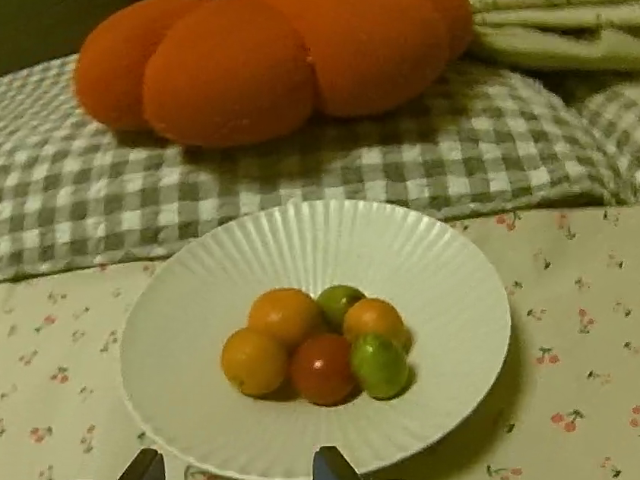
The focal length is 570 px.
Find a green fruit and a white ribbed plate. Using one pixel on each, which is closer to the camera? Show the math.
Green fruit: at (380, 364), depth: about 26.3 cm
White ribbed plate: at (405, 257), depth: about 33.5 cm
Depths: 26.3 < 33.5
Closer to the camera: green fruit
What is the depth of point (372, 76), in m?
0.365
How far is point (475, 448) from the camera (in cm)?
26.0
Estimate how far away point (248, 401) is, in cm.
30.1
